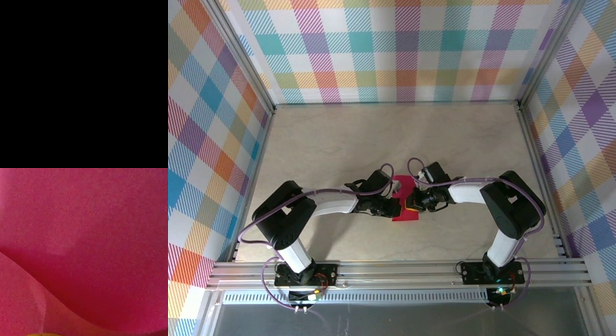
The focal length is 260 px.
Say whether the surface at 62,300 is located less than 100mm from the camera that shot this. Yes.
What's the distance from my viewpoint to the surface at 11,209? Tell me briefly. Around 77mm.
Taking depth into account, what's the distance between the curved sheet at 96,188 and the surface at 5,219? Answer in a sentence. The distance is about 34mm.
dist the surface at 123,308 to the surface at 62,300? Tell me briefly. 19mm or so.
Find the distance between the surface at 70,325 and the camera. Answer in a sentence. It's about 78mm away.
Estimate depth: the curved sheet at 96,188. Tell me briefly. Maybe 60mm.
